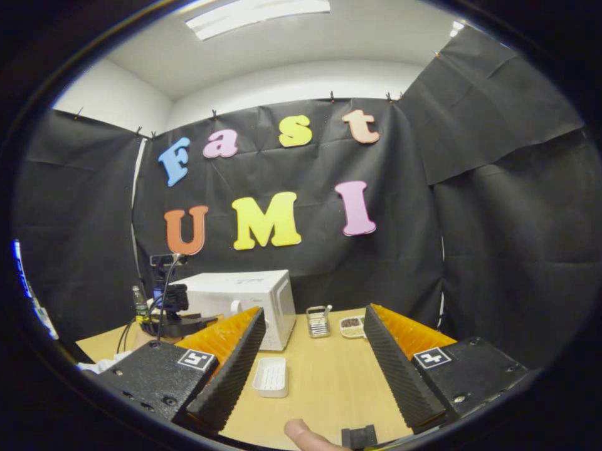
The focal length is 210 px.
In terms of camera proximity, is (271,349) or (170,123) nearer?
(271,349)

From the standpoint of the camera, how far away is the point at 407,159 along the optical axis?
3.017 feet

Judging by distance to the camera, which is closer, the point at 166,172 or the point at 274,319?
the point at 274,319

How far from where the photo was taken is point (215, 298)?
53.7cm

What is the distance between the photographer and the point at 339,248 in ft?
3.039

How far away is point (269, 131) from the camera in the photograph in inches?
41.92

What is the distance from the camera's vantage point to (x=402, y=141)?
3.072ft

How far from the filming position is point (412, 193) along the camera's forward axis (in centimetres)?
89.6

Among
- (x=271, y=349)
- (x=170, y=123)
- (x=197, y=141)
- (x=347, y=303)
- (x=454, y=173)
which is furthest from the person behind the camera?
(x=170, y=123)

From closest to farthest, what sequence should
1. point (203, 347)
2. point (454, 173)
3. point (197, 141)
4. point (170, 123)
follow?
point (203, 347) < point (454, 173) < point (197, 141) < point (170, 123)

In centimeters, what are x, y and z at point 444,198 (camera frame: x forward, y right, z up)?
(78.7, 68.8, 15.1)

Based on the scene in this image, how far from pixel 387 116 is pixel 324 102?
404 millimetres

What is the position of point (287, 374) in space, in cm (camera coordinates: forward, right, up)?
(36.8, -3.7, -41.7)

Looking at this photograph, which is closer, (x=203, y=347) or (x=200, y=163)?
(x=203, y=347)

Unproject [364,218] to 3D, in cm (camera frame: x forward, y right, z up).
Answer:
(92.5, 29.9, 3.6)

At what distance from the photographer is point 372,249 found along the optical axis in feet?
2.965

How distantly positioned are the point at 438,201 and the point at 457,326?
72.7 cm

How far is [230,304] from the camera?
0.527 metres

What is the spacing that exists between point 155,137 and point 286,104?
0.984 m

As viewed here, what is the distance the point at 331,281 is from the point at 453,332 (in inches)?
28.96

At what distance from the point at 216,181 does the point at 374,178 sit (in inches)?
33.75

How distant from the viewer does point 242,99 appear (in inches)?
53.29

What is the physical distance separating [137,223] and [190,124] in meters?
0.841
